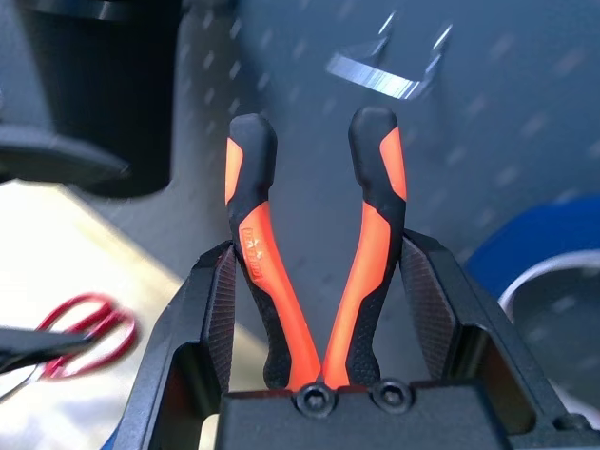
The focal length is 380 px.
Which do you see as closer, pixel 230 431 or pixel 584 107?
pixel 230 431

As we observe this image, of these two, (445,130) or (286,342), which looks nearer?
(286,342)

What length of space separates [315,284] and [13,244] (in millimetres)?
358

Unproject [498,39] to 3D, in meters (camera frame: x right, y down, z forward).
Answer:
(0.089, -0.084, 0.168)

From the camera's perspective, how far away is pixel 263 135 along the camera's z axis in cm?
12.8

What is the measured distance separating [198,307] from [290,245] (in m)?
0.22

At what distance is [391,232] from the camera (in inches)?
4.93

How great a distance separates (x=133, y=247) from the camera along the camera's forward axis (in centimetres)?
45.5

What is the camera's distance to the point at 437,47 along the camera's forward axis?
0.600 ft

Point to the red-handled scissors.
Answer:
(87, 320)

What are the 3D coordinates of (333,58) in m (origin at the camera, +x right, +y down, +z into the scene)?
(0.019, -0.096, 0.216)

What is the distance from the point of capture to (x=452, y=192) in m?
0.22

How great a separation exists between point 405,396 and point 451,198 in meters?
0.17

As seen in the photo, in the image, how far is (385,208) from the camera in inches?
4.95

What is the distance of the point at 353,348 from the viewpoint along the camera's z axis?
4.67 inches

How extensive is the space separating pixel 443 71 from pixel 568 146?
0.222ft

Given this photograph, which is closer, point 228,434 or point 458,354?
point 228,434

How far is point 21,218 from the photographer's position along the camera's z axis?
0.45 m
